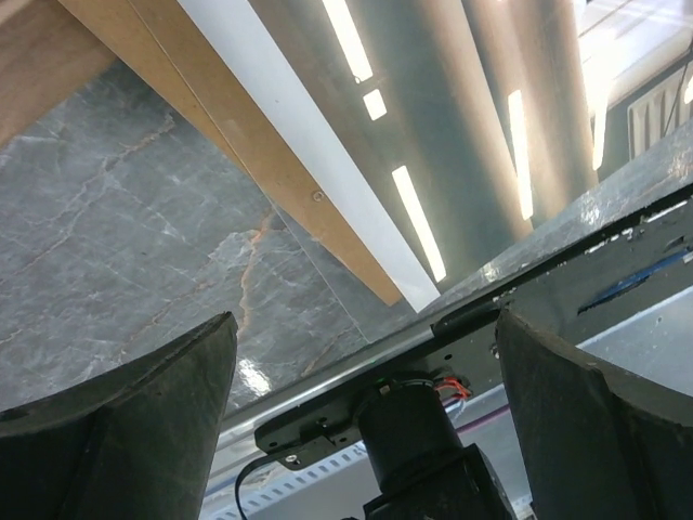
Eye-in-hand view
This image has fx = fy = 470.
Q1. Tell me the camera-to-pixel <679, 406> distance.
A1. About 72 mm.

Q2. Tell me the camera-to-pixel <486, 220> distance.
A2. About 244 mm.

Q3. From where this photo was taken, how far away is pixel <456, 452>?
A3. About 281 mm.

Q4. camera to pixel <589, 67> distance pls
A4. About 205 mm.

